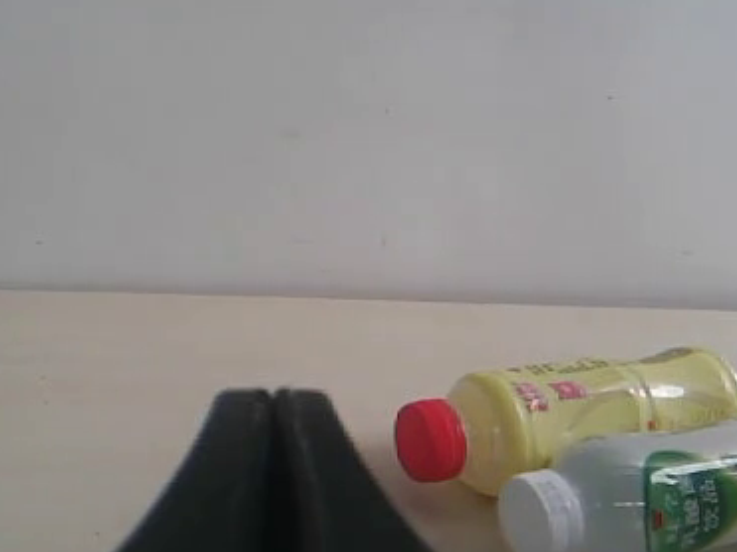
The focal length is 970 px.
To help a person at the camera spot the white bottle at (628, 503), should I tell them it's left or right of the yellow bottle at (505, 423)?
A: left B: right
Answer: B
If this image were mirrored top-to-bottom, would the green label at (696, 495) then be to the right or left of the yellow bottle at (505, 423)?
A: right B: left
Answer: A
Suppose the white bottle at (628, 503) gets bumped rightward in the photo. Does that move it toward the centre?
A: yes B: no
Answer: B
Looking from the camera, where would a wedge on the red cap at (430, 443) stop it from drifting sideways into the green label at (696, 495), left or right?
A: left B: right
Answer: B
